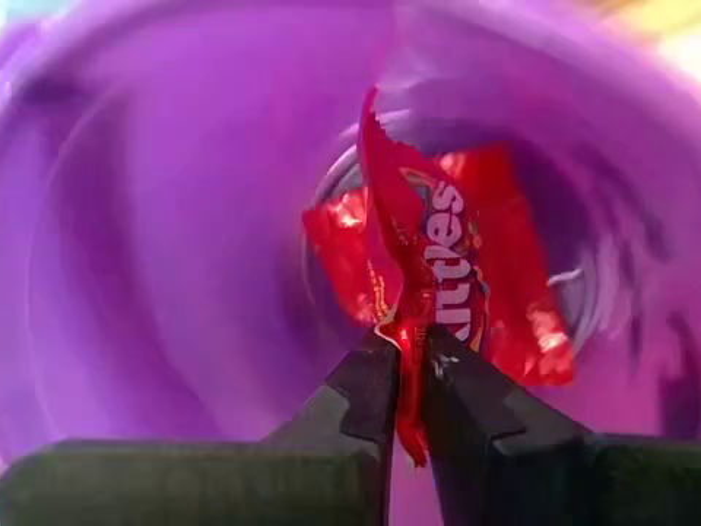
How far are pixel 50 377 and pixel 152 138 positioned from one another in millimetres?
61

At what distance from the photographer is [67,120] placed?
103 millimetres

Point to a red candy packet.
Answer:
(438, 241)

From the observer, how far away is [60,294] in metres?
0.113

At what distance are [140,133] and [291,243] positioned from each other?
6.0cm

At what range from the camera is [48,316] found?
0.110 metres

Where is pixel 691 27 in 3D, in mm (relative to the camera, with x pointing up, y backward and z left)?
(64, -124, -92)

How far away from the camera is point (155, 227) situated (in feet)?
0.426

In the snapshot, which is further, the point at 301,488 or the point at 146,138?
the point at 146,138

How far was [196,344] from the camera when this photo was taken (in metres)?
0.142

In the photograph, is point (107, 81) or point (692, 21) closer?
point (107, 81)

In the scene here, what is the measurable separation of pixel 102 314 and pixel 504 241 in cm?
10.7

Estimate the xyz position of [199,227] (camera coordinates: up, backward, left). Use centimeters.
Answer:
(1.0, -13.8, 4.4)

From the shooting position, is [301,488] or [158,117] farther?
[158,117]

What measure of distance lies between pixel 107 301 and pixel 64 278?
0.49 inches

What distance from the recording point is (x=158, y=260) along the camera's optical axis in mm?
132

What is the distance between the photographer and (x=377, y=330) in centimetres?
9.9

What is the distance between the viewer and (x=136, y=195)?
0.404 ft
